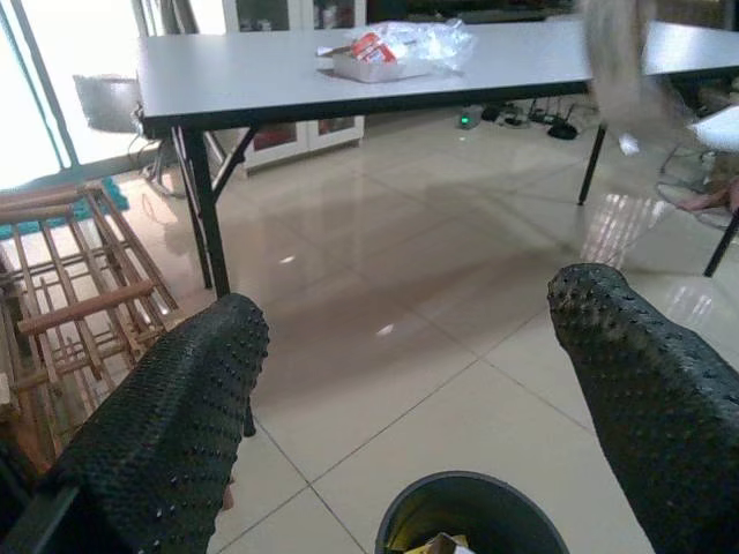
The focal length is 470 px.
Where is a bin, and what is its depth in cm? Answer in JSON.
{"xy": [469, 519], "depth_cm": 73.7}
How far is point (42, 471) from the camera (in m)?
0.598
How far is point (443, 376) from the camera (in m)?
1.174
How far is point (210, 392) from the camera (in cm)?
7.2
